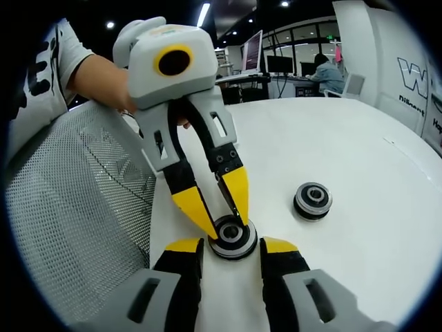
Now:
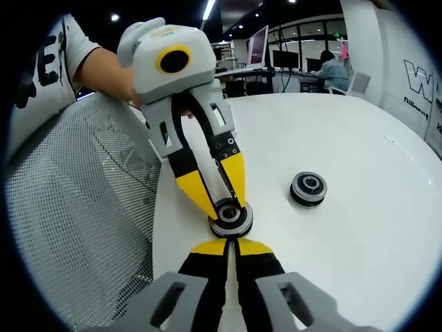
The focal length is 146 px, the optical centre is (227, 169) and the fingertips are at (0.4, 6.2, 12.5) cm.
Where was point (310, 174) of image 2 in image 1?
[314, 185]
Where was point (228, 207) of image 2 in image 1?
[230, 225]
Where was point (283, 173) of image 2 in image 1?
[285, 184]
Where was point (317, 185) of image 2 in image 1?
[322, 197]
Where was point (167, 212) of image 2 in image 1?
[164, 230]
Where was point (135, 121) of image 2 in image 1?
[128, 131]
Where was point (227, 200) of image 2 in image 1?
[228, 217]
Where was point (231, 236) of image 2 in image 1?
[233, 257]
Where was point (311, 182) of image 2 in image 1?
[315, 193]
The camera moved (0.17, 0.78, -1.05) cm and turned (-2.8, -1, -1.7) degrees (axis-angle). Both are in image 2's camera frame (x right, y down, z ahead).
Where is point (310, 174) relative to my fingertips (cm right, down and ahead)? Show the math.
Match in image 1: (314, 185)
Lens distortion: too large to triangulate
Depth by eye ≈ 15.0 cm
Right of the camera ≈ 9.5 cm
Down from the camera ≈ 0.6 cm
Offset = (right, down, depth) - fingertips = (9.5, 0.6, 15.0) - (0.4, 6.2, 12.5) = (9.1, -5.6, 2.5) cm
Is that point where the fingertips would close? no
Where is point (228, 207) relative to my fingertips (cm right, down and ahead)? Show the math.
Match in image 1: (230, 225)
Lens distortion: too large to triangulate
Depth by eye ≈ 13.2 cm
Right of the camera = (x - centre x) * depth / focal length = (228 - 227) * 13.2 / 146 = 0.1 cm
Down from the camera = (y - centre y) * depth / focal length = (207 - 169) * 13.2 / 146 = 3.4 cm
Offset = (right, down, depth) - fingertips = (0.1, 3.4, 13.2) - (0.4, 6.2, 12.5) = (-0.3, -2.8, 0.7) cm
Is that point where the fingertips would close? no
